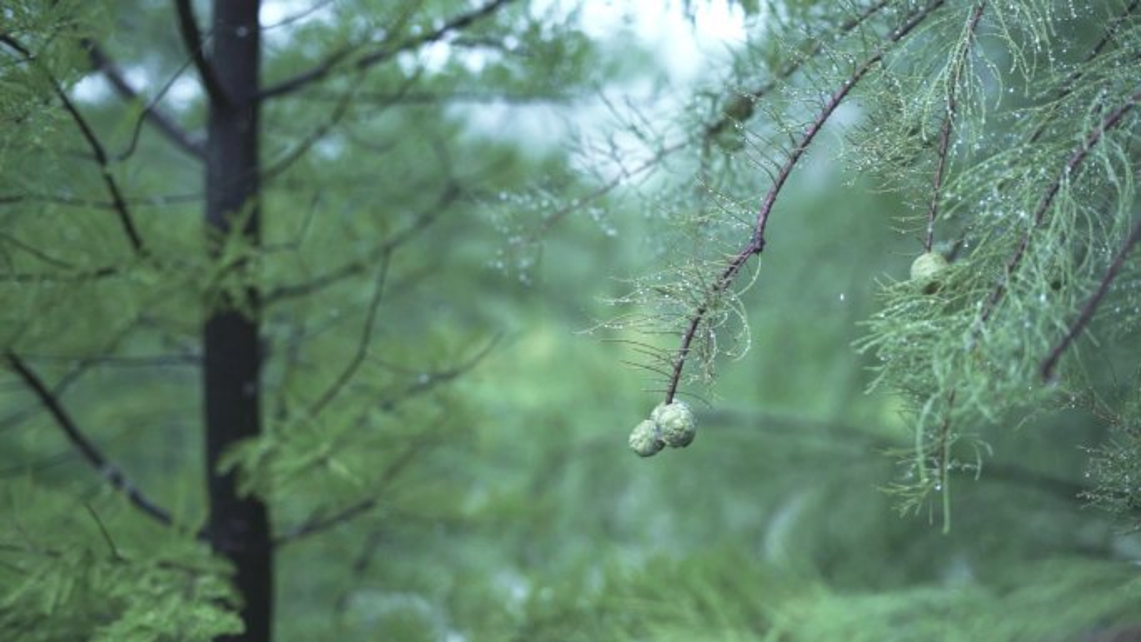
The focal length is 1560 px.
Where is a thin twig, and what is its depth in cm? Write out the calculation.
Location: (369, 257)
Edge pixels: (266, 305), (461, 192)
Size in the image = √((461 − 266)² + (305 − 192)²) = 225 px
Real size ≈ 45.9 cm
Distance from the camera = focal length × real size ÷ size in the image = 1560 × 45.9 ÷ 225 = 318.2 cm
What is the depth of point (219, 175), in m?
2.995
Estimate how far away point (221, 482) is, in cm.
312.1
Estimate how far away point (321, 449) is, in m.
2.824
